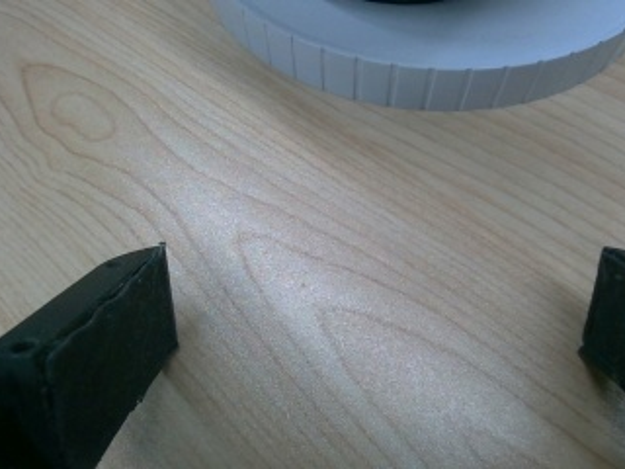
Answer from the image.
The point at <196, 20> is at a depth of 15 centimetres.
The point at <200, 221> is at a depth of 11 centimetres.
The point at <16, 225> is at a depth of 11 centimetres.
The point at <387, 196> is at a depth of 11 centimetres.
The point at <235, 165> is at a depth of 12 centimetres.
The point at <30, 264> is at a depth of 11 centimetres.
